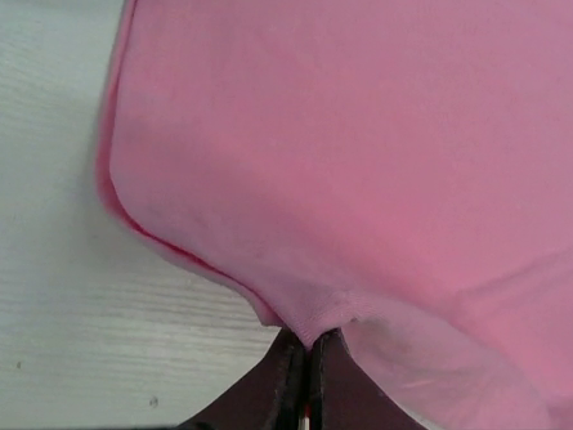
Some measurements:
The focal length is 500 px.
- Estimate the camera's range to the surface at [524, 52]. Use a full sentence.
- Measured from the camera, the surface at [524, 52] is 32.1 centimeters away.
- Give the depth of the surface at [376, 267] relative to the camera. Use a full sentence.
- The camera sees the surface at [376, 267] at a depth of 28.6 centimeters.
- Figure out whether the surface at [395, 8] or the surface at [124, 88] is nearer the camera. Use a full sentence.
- Looking at the surface at [124, 88] and the surface at [395, 8], the camera sits closer to the surface at [124, 88].
